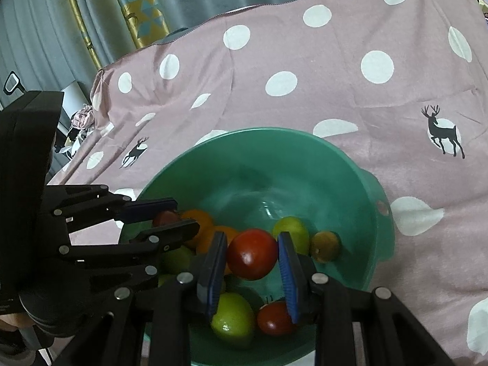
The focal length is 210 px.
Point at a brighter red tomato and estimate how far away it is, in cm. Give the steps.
Pixel: (252, 255)
Opposite edges: (252, 228), (252, 280)
Size in the image = 280 - 228 = 52 px
Real size ~ 2.9 cm
Distance from the camera = focal length * real size / size in the image = 210 * 2.9 / 52 = 11.7 cm
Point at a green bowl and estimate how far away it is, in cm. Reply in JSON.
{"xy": [252, 178], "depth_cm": 23.5}
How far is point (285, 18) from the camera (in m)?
0.377
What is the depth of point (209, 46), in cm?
44.0
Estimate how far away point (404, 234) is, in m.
0.165
